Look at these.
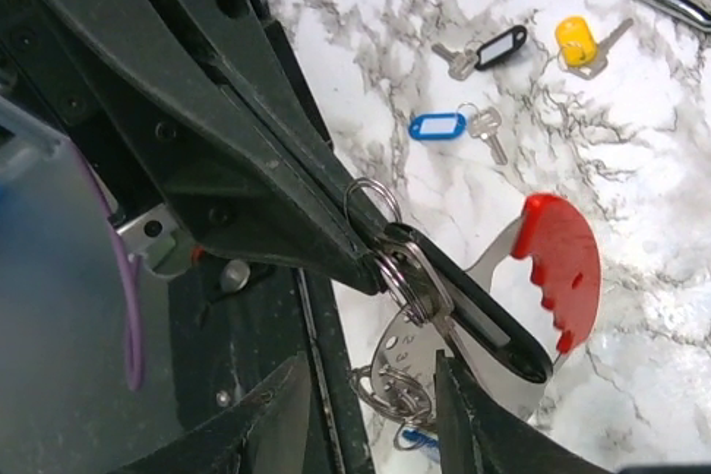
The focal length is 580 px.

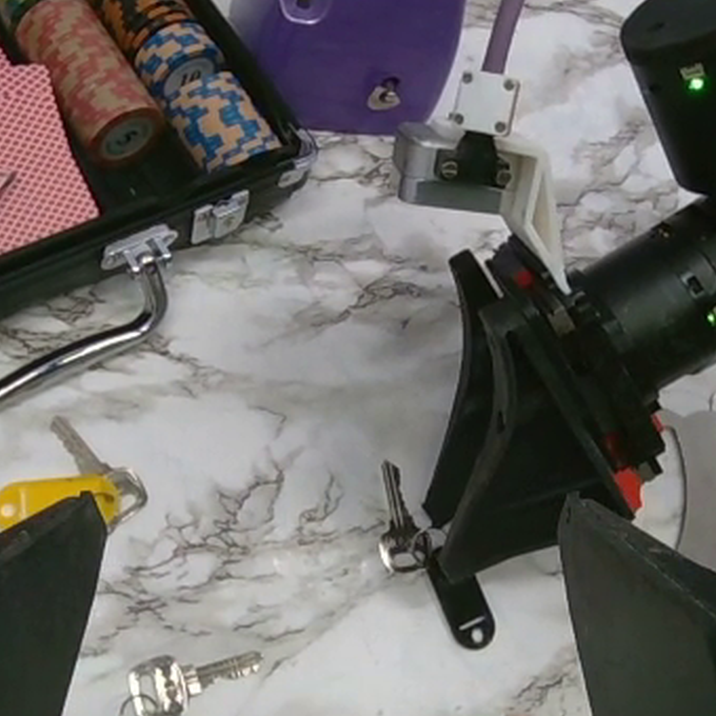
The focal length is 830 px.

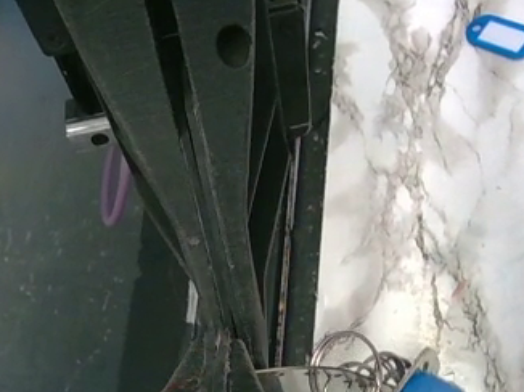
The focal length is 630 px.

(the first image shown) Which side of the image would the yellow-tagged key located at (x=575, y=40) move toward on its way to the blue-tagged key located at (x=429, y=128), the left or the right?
left
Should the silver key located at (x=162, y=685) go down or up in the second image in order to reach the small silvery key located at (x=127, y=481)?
up
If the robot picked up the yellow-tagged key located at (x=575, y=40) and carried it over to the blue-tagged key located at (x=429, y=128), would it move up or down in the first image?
down
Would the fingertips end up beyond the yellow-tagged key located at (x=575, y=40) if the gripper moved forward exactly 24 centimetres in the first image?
No.
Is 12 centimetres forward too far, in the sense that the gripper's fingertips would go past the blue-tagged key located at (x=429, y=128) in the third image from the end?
No.
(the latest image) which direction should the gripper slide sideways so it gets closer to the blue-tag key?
right
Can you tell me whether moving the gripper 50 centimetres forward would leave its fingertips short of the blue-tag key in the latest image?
No.
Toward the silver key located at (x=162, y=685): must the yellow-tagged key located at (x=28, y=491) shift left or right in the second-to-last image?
right
